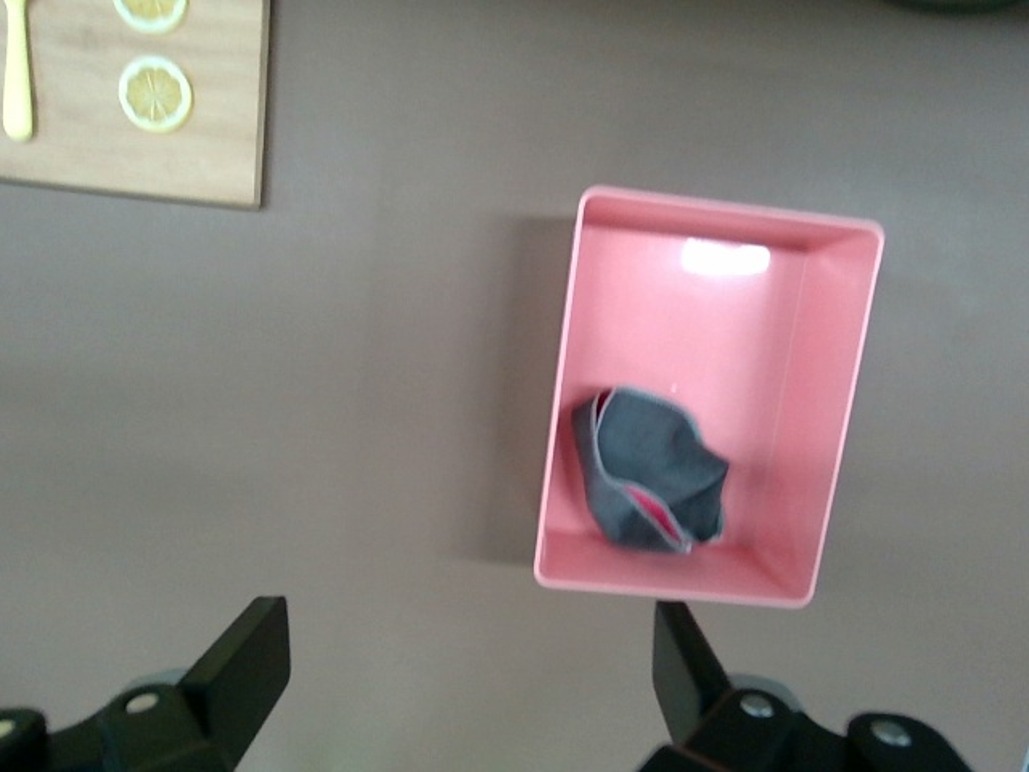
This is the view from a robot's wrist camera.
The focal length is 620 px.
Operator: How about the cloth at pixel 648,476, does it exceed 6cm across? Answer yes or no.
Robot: yes
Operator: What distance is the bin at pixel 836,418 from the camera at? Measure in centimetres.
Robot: 52.6cm
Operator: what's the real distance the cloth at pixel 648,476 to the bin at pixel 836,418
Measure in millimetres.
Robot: 172mm
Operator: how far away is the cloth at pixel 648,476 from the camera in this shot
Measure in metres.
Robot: 0.595m
